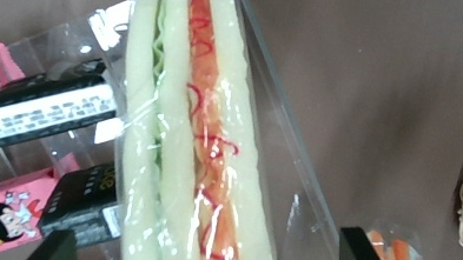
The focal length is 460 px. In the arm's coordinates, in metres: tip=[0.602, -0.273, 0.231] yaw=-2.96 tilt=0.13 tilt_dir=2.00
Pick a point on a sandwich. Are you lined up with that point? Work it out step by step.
Sandwich: pixel (197, 171)
Spot straight below the gripper: (212, 232)
Offset right in the image ~ -0.006 m
Offset up in the image ~ 0.013 m
Image right, in the arm's axes = (cos(yaw), sin(yaw)) = (cos(-2.96), sin(-2.96)) = (-0.984, -0.181)
Image up, in the arm's axes = (-sin(yaw), cos(yaw)) = (0.181, -0.984)
Move = offset right * image right + offset up * image up = -0.006 * (-0.984, -0.181) + 0.013 * (0.181, -0.984) = (0.008, -0.012) m
Goal = tip + move = (0.602, -0.273) + (0.008, -0.012) = (0.610, -0.285) m
Length of the move = sqrt(0.008**2 + (-0.012)**2) = 0.014 m
Lined up (within 0.02 m)? 0.014 < 0.02, so yes
